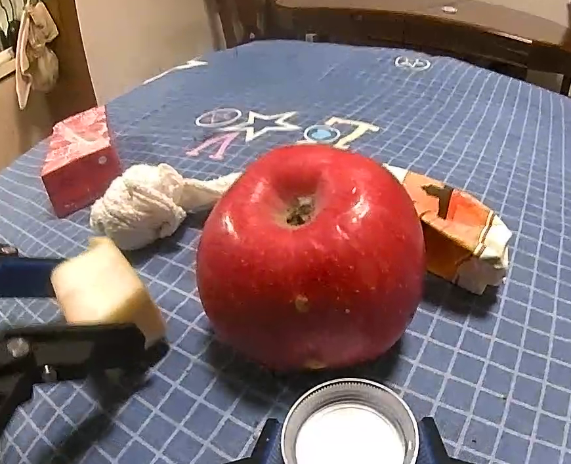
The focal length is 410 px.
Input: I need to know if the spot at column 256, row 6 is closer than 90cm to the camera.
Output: No.
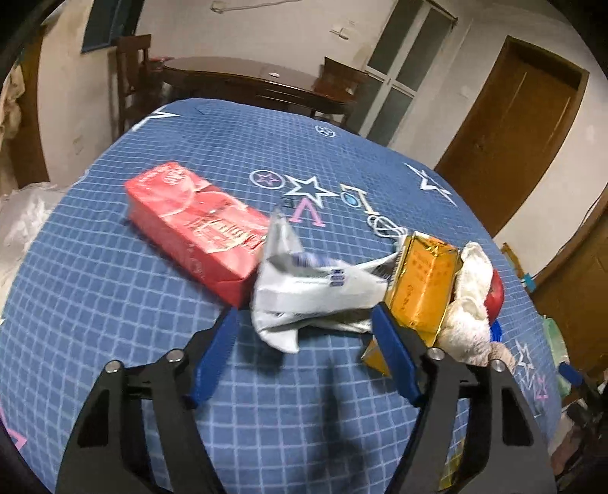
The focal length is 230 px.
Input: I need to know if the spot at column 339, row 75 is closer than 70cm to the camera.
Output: No.
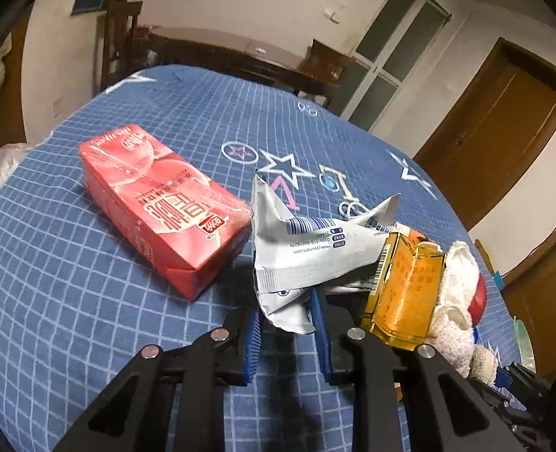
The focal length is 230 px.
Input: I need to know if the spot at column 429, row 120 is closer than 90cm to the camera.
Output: No.
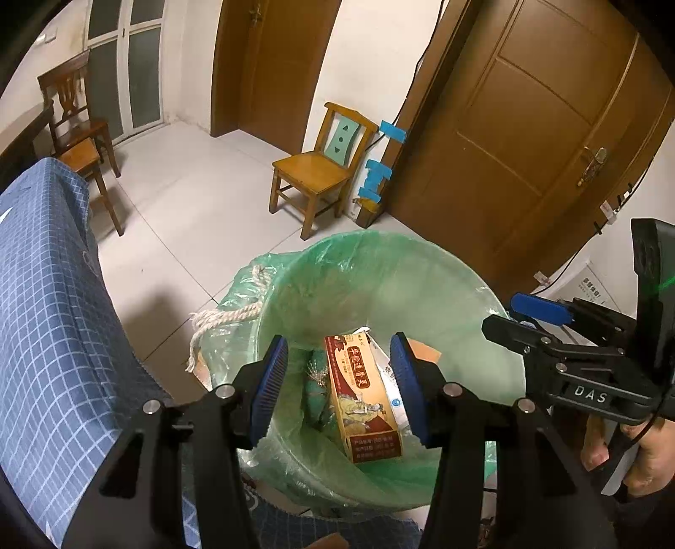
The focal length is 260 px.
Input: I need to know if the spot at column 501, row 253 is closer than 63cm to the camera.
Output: No.
